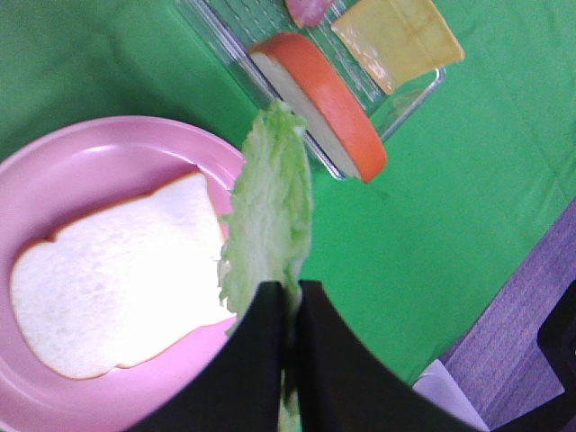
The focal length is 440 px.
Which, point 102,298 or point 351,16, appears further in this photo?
point 351,16

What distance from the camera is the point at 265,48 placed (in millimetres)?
247

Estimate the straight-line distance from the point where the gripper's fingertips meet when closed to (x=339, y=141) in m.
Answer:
0.127

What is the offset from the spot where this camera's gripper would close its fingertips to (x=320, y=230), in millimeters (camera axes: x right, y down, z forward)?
(28, -3, 242)

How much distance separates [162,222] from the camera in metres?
0.288

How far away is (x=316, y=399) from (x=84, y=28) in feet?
0.971

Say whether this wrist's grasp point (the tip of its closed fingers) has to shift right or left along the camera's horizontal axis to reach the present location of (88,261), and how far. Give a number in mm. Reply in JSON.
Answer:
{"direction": "left", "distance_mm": 119}

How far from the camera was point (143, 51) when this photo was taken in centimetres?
30.7

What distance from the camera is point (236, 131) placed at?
1.093 feet

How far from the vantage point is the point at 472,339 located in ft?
4.551

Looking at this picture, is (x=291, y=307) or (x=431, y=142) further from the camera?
(x=431, y=142)

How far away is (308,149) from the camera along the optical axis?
12.95 inches

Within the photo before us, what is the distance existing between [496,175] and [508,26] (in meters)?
0.153

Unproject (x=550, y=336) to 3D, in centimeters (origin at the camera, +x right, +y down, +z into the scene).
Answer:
(27.1, 14.4, 46.0)

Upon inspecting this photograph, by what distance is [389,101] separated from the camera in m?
0.391

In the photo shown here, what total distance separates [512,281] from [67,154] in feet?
4.931

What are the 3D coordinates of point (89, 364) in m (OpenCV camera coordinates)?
(-0.119, 0.102, 0.270)

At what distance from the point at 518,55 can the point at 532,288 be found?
4.178 feet

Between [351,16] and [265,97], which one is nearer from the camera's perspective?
[265,97]

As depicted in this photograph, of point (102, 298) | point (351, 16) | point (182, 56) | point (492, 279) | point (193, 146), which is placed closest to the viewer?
point (102, 298)

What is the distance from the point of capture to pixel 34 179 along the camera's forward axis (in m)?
0.267

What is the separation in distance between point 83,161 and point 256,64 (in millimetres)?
126

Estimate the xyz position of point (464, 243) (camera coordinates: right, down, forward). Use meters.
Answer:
(0.172, 0.045, 0.430)

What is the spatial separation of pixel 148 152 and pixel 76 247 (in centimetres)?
7.4

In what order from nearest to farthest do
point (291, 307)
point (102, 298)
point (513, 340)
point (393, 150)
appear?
1. point (291, 307)
2. point (102, 298)
3. point (393, 150)
4. point (513, 340)

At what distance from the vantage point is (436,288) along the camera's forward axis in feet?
1.362

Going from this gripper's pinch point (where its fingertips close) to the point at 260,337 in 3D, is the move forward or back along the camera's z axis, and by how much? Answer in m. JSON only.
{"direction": "back", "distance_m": 0.033}
